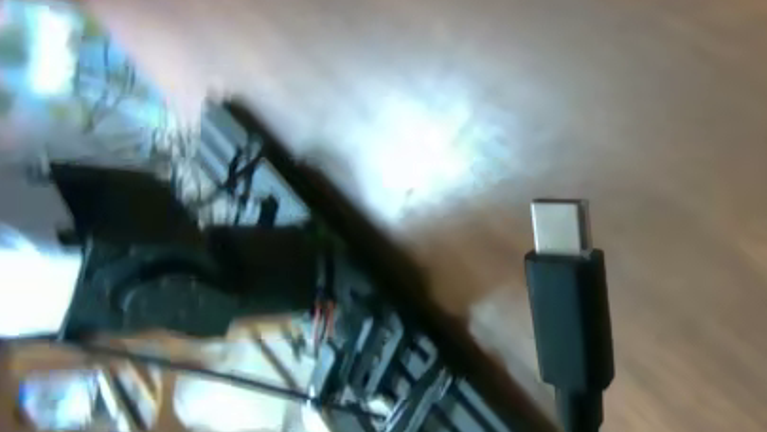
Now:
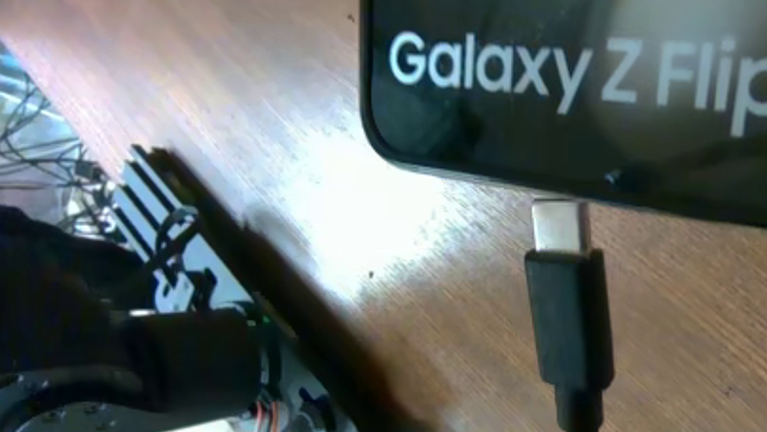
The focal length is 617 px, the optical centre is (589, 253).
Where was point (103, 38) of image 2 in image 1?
[179, 5]
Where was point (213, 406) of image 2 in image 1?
[278, 297]
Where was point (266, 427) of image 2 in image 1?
[322, 325]
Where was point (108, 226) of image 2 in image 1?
[188, 166]
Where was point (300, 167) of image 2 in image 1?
[350, 105]
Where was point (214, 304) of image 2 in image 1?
[278, 221]
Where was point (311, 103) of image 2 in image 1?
[359, 46]
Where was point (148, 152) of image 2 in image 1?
[220, 100]
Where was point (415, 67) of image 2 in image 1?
out of view
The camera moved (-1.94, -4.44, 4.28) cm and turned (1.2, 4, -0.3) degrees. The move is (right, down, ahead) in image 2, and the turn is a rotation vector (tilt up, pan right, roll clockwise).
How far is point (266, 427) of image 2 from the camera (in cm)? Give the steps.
Same point in image 1: (322, 325)
Lens distortion: small
With the camera's turn undone = (322, 325) rotated by (-1.2, -4, 0.3) degrees = (268, 339)
Parallax in y = 339 − 427 = -88 px
Pixels from centre = 339 − 253 = 86 px
Depth = (focal length × move down − pixels from centre × move ahead) ÷ parallax = (617 × (-4.44) − 86 × 4.28) ÷ (-88) = (-2739.48 − 368.08) ÷ (-88) = -3107.56 ÷ (-88) = 35.3 cm
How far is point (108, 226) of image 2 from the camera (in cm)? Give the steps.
Same point in image 1: (188, 166)
Lens distortion: small
With the camera's turn undone = (188, 166) rotated by (-1.2, -4, 0.3) degrees = (125, 173)
Parallax in y = 173 − 226 = -53 px
Pixels from centre = 173 − 253 = -80 px
Depth = (focal length × move down − pixels from centre × move ahead) ÷ parallax = (617 × (-4.44) − (-80) × 4.28) ÷ (-53) = (-2739.48 − (-342.4)) ÷ (-53) = -2397.08 ÷ (-53) = 45.2 cm
